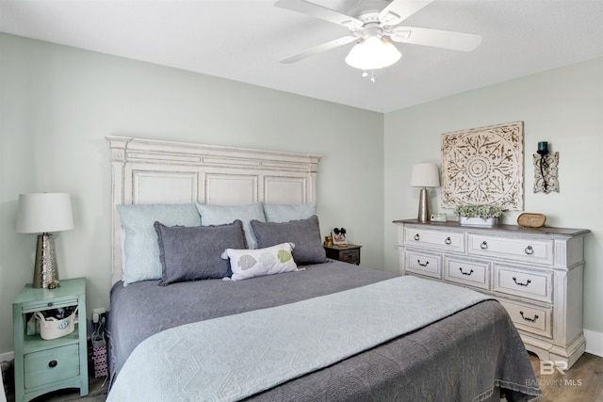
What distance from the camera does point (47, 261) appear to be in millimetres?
2184

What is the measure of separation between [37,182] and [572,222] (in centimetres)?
432

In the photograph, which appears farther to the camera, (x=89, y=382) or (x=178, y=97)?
(x=178, y=97)

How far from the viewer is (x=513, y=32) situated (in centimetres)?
222

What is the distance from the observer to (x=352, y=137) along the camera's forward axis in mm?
4113

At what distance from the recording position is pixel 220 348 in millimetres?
1177

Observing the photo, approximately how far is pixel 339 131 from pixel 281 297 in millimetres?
2654

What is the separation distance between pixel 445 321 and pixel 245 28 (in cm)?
215

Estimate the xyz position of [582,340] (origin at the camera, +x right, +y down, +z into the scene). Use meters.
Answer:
(2.36, 1.17, 2.69)

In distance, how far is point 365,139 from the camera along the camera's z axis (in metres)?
4.24

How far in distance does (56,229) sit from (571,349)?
3878 millimetres

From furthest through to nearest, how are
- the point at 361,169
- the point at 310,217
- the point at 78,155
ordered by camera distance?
the point at 361,169 → the point at 310,217 → the point at 78,155

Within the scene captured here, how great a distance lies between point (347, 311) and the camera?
1.56m

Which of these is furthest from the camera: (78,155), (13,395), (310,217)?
(310,217)

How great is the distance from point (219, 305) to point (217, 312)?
92 millimetres

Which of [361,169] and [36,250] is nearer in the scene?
[36,250]

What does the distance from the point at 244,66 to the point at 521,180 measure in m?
2.81

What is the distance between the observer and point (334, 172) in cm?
396

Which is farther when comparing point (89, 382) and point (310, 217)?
point (310, 217)

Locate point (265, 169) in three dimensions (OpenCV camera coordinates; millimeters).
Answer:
(-379, -324, 3340)

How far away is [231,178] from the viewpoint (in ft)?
10.2

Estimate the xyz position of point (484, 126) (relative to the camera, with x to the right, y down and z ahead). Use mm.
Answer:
(1928, -783, 3367)

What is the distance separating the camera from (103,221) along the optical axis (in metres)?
2.54
